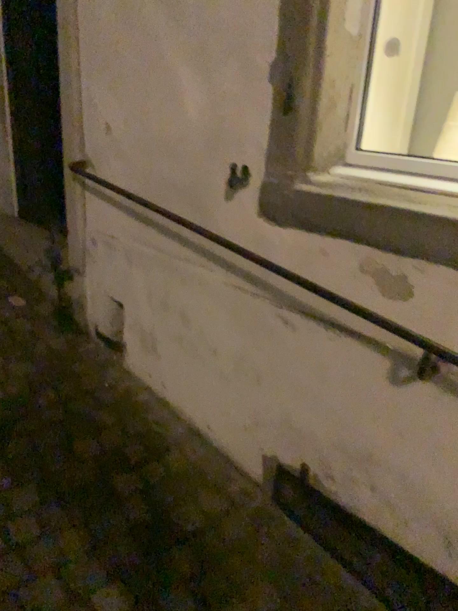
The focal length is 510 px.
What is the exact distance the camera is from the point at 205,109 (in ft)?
5.15

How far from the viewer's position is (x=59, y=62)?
2125 millimetres

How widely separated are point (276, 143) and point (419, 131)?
0.90 metres

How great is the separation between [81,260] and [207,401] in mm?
958

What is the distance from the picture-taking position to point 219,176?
1.59 m

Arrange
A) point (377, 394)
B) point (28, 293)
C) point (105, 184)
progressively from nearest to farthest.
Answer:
point (377, 394) → point (105, 184) → point (28, 293)

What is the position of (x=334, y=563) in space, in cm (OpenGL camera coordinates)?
(31, -76, -148)

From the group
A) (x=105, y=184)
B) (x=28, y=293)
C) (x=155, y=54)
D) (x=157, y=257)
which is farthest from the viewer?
(x=28, y=293)

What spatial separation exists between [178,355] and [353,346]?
2.49ft

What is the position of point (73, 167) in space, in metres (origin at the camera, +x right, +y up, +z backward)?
(-0.65, 0.56, -2.16)

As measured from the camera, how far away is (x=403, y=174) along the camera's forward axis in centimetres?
138

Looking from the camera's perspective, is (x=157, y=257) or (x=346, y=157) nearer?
(x=346, y=157)

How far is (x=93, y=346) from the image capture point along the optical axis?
2283mm

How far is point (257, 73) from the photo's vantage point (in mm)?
1404

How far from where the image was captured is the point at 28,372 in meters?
2.05

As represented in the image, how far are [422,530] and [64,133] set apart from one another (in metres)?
1.97

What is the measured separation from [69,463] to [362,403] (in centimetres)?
97

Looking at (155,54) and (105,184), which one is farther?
(105,184)

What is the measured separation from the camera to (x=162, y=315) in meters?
1.91

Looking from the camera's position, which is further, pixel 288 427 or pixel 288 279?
pixel 288 427

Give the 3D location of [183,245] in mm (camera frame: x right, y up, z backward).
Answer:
(-153, 183, -1770)

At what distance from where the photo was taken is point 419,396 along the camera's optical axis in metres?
1.20

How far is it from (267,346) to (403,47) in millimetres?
1153
